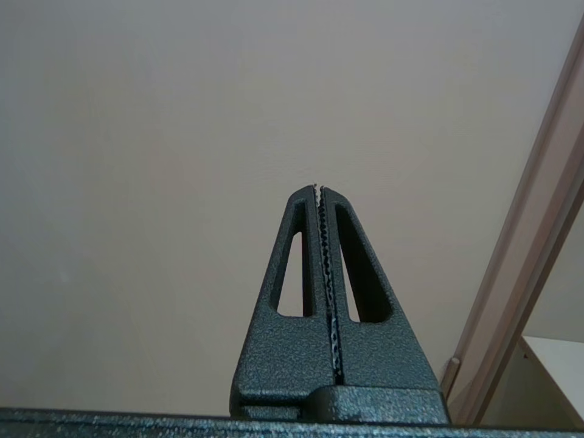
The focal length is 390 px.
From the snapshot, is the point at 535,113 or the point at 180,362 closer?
the point at 535,113

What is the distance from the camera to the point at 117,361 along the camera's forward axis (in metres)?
0.683

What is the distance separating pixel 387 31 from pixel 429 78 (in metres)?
0.076

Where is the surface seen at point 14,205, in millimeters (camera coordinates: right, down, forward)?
(-410, -19, 560)

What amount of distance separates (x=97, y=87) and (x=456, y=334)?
25.35 inches

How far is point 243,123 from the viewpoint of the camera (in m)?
0.505

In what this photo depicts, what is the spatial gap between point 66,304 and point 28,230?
0.138m

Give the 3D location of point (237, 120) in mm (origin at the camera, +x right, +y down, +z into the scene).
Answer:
(-71, -127, 503)

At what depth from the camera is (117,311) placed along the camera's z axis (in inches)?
25.04

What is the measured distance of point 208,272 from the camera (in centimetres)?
60.1

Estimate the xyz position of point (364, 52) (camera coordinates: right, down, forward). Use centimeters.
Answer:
(8.6, -19.8, 46.7)

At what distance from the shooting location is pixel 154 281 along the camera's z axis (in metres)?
0.610

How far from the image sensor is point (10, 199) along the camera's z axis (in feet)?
1.826

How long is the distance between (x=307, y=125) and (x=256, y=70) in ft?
0.304

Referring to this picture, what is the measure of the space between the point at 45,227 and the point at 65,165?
111 millimetres

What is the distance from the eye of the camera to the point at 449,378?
66.6 cm

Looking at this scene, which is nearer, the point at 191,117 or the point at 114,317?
the point at 191,117

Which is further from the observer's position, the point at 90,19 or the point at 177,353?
the point at 177,353

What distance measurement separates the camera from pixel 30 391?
0.722 m

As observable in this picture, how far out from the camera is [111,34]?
463 millimetres

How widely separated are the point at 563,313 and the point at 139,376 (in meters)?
0.699
